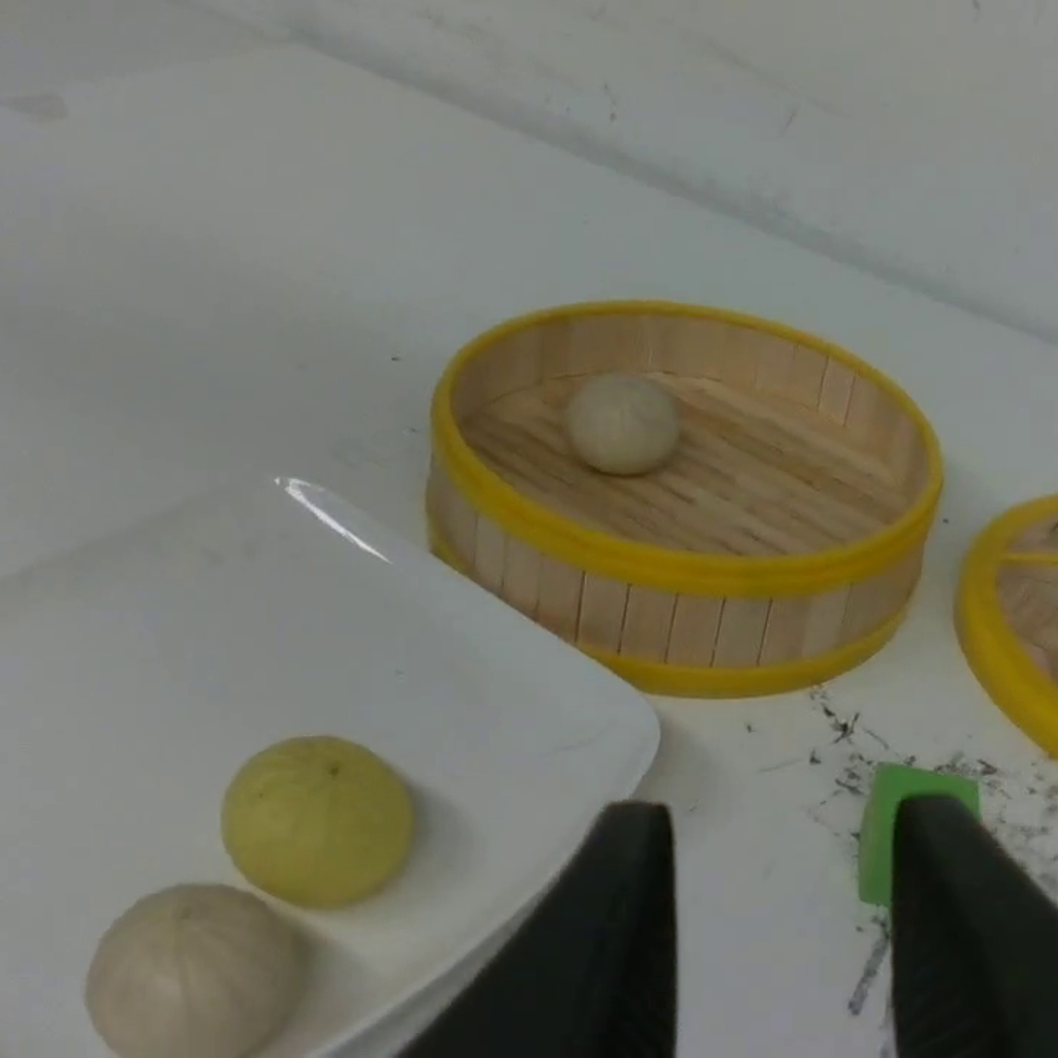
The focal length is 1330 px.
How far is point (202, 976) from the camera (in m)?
0.340
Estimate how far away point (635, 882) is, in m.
0.098
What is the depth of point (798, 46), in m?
0.880
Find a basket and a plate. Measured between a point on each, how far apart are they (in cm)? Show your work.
Basket: at (723, 567), depth ≈ 48.8 cm
Plate: at (12, 739), depth ≈ 44.7 cm
Offset in the image plane ≈ 24.4 cm
Depth offset = 48.8 − 44.7 = 4.1 cm
Total distance = √(offset in the image plane² + depth offset²) = √(24.4² + 4.1²) = 24.7 cm
